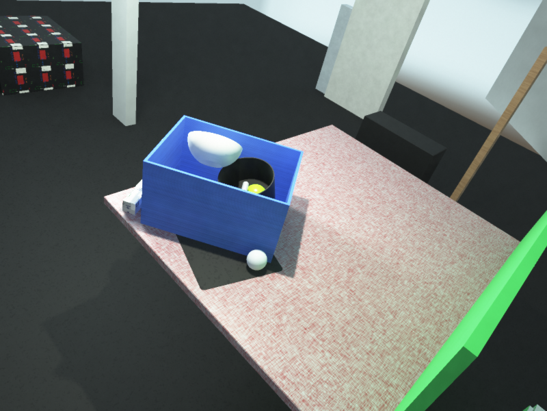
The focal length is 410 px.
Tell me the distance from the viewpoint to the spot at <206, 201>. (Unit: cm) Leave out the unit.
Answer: 110.0
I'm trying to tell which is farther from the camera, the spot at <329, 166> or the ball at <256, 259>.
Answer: spot at <329, 166>
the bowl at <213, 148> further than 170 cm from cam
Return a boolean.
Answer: False
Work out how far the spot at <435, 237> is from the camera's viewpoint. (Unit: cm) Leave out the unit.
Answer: 148.5
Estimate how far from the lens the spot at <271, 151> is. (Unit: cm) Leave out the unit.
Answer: 131.0
